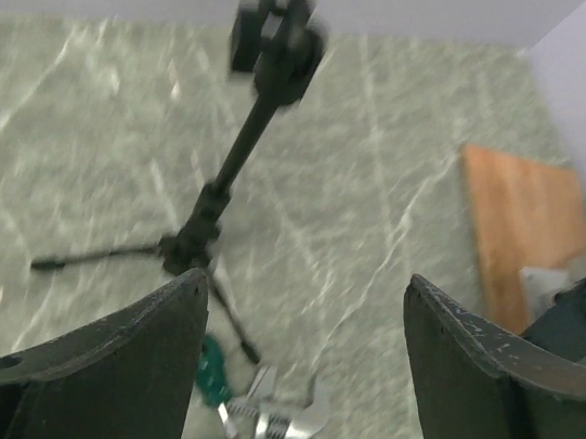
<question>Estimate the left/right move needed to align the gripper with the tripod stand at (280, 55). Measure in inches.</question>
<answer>left 0.5 in</answer>
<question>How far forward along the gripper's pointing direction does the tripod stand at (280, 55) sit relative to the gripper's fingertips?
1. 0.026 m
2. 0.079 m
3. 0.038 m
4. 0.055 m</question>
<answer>2</answer>
